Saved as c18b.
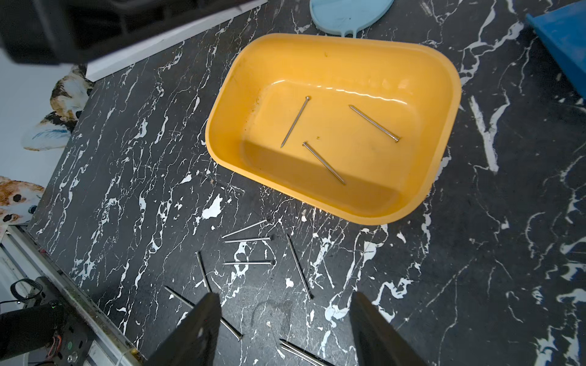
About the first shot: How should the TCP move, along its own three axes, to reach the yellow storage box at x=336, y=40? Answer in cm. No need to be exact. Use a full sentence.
The hand-frame displacement from the fingertips to the yellow storage box at x=336, y=40 is 5 cm right, 12 cm up and 20 cm forward.

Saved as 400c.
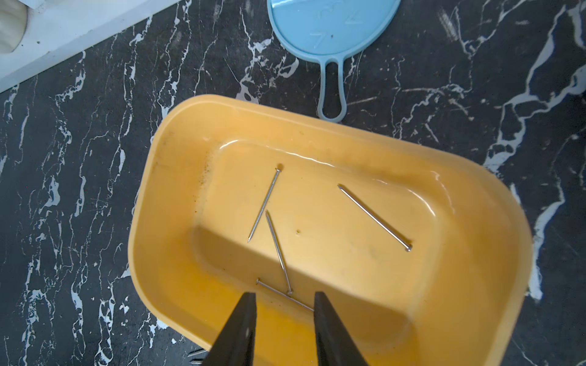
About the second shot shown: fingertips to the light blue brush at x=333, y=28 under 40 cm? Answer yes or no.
Yes

